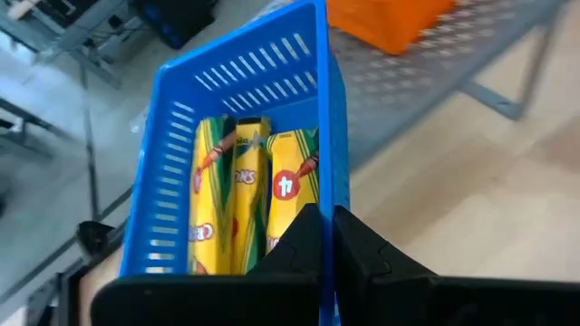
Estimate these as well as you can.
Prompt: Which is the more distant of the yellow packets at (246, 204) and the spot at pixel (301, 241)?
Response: the yellow packets at (246, 204)

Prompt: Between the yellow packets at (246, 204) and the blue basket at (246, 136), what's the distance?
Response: Just about 1.7 inches.

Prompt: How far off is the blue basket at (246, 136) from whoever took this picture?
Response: Its depth is about 7.1 inches.

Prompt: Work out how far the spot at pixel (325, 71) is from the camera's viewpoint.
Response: 4.6 inches.

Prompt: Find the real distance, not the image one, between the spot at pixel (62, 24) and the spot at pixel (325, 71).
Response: Around 118.6 inches.

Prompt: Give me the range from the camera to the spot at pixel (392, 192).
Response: The camera is 11.9 inches from the spot at pixel (392, 192).

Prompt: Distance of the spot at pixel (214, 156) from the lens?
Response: I'd say 6.6 inches.

